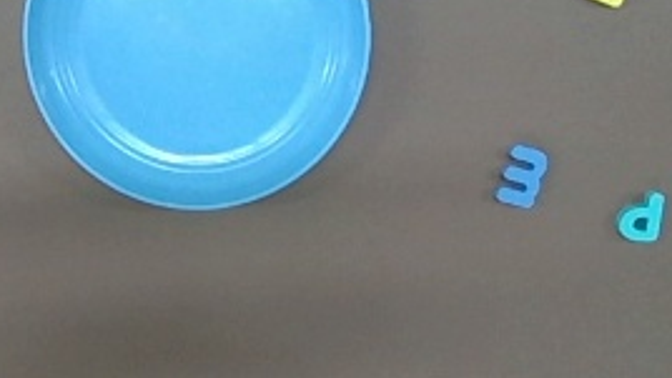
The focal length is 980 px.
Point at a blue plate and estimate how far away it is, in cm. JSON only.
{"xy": [194, 11], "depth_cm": 57.0}
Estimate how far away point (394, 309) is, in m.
0.62
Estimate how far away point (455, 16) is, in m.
0.58
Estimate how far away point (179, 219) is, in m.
0.60
